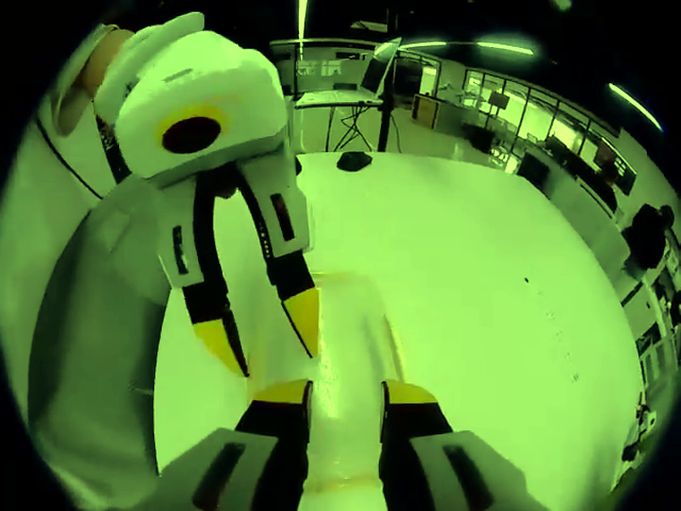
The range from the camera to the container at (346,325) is 251 mm.
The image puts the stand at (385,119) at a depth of 745 mm.
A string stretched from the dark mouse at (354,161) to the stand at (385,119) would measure 455 mm.
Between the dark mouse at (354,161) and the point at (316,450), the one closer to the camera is the point at (316,450).
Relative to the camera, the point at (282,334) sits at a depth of 239 mm.
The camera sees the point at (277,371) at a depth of 212 mm.
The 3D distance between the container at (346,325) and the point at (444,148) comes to 3694 mm.
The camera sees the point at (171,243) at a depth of 101 mm.
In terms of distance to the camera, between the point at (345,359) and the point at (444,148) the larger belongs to the point at (444,148).
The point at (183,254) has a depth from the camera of 104 mm.
